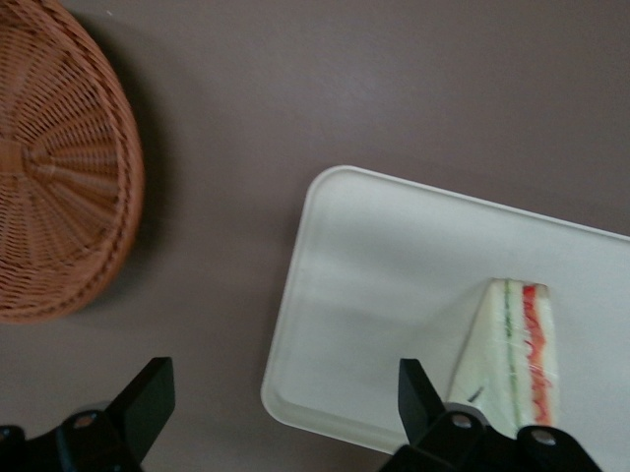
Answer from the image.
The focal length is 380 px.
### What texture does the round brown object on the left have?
Woven wicker

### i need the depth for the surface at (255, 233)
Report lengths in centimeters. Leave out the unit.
35.6

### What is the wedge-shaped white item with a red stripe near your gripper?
It is a sandwich with a red and green filling.

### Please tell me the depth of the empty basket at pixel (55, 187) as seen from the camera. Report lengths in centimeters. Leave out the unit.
35.3

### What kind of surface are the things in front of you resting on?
They are resting on a plain, smooth, greyish-brown surface.

